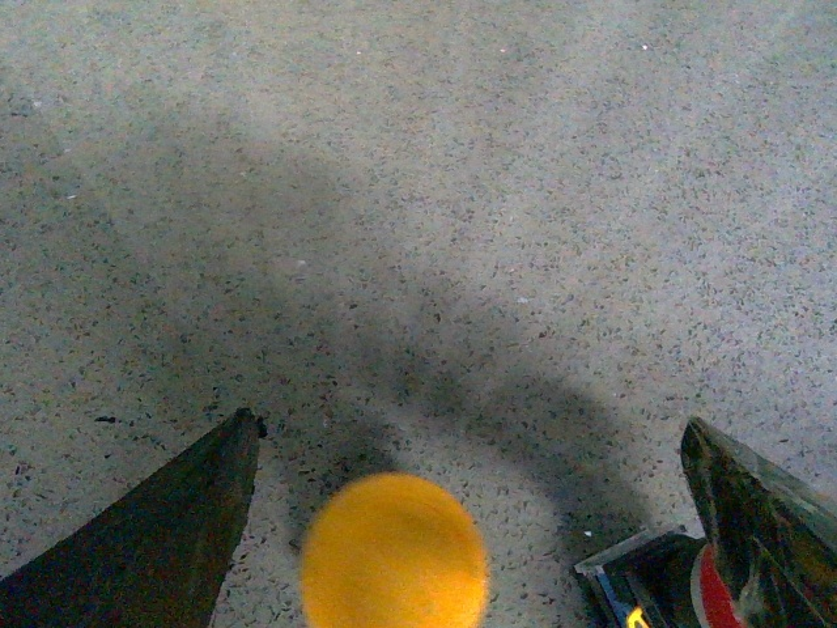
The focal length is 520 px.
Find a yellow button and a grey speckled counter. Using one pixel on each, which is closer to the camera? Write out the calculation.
Yellow button: at (394, 550), depth ~ 10.1 cm
Grey speckled counter: at (523, 156), depth ~ 26.1 cm
Compare the depths: 10.1 < 26.1
Closer: yellow button
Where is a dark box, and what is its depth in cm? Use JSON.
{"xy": [649, 582], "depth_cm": 14.0}
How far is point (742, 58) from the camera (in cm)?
32.6
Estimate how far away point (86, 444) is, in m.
0.17
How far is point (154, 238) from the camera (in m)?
0.22
